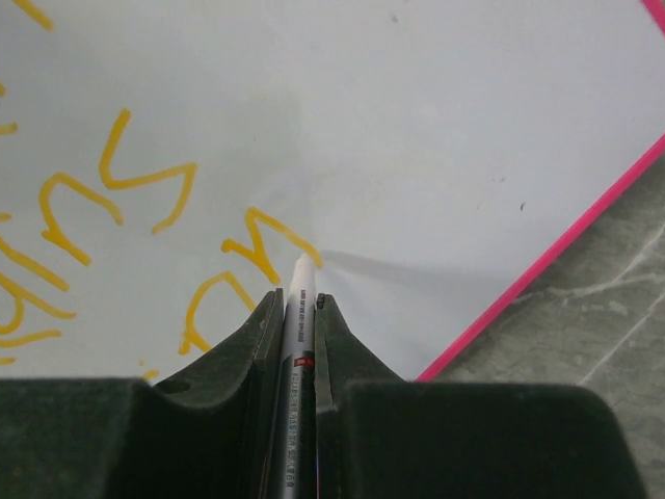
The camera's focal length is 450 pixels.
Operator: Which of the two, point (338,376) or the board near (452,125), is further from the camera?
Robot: The board near (452,125).
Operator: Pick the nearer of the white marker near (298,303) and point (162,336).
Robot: The white marker near (298,303).
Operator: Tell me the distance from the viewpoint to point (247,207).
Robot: 0.181 m.
